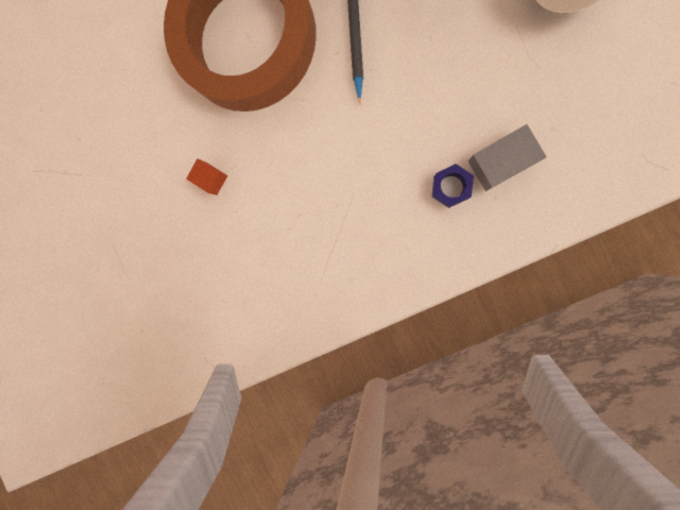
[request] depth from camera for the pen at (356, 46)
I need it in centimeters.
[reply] 26.6 centimeters
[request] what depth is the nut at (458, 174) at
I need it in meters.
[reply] 0.256 meters
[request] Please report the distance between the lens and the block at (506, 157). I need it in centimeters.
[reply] 24.2 centimeters
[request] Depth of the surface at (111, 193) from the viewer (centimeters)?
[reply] 31.0 centimeters
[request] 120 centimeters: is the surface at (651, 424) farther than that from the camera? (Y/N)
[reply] N
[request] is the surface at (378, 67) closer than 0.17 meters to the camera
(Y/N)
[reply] N
